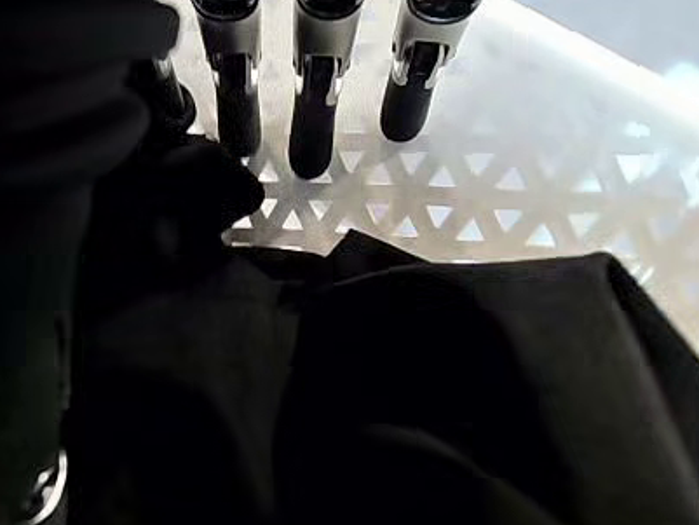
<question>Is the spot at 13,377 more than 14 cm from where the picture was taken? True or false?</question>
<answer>false</answer>
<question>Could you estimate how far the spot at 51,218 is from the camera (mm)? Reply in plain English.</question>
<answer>The distance between the lens and the spot at 51,218 is 57 mm.</answer>
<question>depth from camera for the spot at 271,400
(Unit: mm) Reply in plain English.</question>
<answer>The spot at 271,400 lies at roughly 126 mm from the camera.</answer>
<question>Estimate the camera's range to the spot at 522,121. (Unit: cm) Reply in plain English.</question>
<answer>The estimated depth of the spot at 522,121 from the camera is 18.2 cm.</answer>
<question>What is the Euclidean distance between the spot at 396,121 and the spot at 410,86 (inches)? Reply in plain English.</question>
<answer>The direct distance between the spot at 396,121 and the spot at 410,86 works out to 0.7 in.</answer>
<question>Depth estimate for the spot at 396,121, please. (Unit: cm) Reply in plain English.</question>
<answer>Measured from the camera, the spot at 396,121 is 16.5 cm away.</answer>
